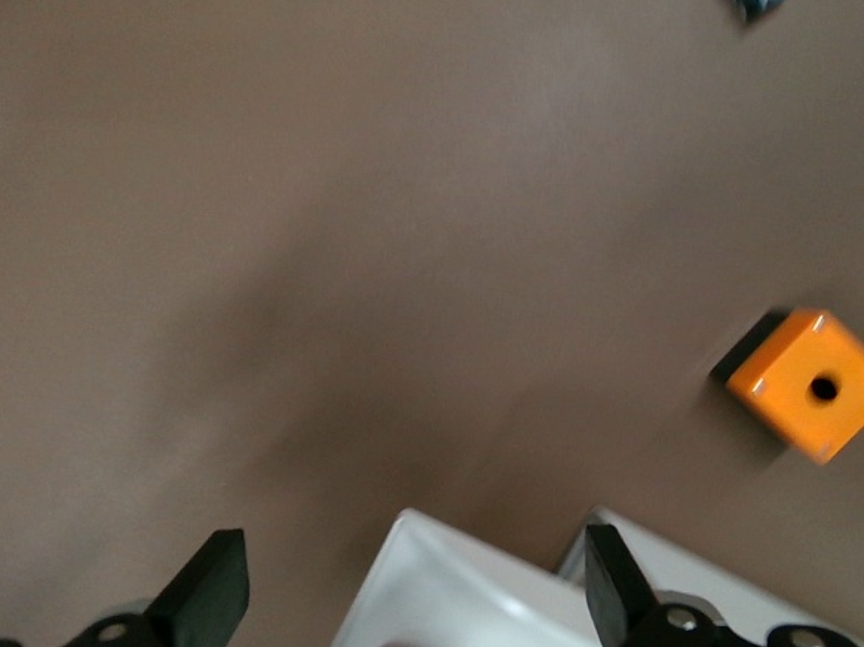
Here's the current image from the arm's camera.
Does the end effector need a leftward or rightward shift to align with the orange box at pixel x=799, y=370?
right
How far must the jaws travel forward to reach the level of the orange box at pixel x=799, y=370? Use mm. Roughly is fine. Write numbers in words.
two hundred twenty-eight millimetres
